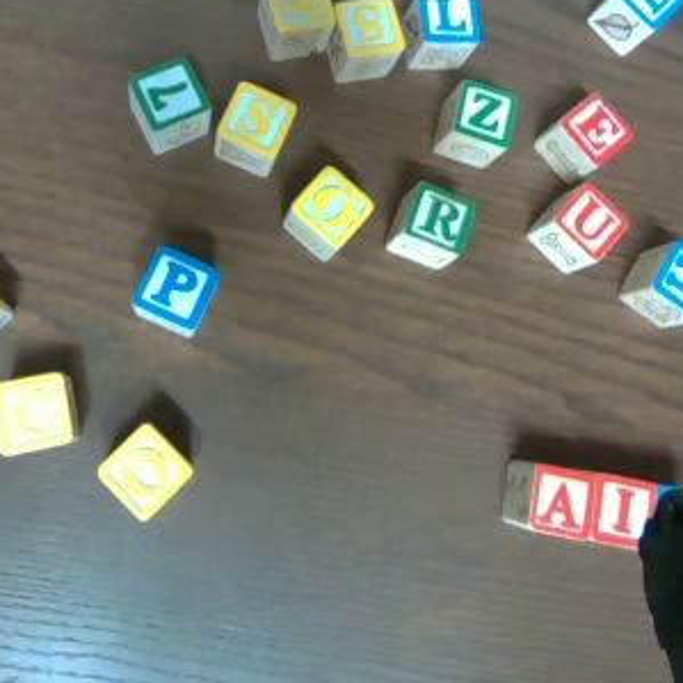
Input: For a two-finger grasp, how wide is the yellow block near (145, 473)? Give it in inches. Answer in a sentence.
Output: The real-world width of the yellow block near (145, 473) is close to 1 inch.
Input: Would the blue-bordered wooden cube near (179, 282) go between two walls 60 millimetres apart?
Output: Yes.
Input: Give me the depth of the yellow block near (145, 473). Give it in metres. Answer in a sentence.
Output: Relative to the camera, the yellow block near (145, 473) sits at a depth of 0.31 metres.
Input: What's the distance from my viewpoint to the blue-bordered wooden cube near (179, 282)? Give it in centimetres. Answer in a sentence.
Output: The depth of the blue-bordered wooden cube near (179, 282) is 33 centimetres.
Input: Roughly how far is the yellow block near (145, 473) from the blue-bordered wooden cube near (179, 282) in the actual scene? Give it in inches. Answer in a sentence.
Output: The distance of the yellow block near (145, 473) from the blue-bordered wooden cube near (179, 282) is about 3 inches.
